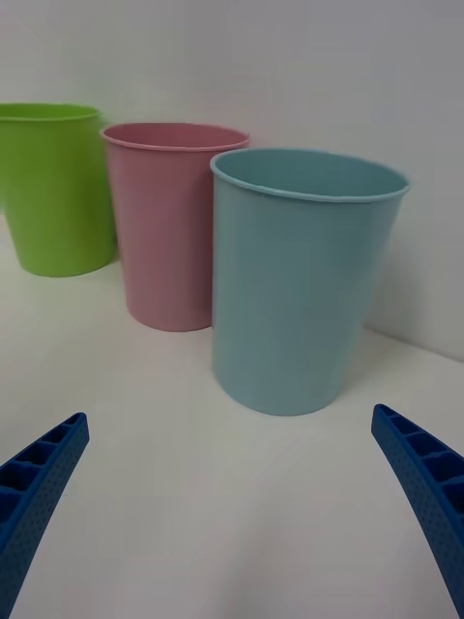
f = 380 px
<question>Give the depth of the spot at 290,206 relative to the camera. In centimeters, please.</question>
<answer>26.0 cm.</answer>
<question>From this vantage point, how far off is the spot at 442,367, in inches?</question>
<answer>18.0 in.</answer>
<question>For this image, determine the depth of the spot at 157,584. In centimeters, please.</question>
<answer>25.1 cm.</answer>
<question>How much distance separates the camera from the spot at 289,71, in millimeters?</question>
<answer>413 mm.</answer>
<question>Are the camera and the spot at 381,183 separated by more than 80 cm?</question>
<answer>No.</answer>
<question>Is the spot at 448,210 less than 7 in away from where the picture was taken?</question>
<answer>No.</answer>
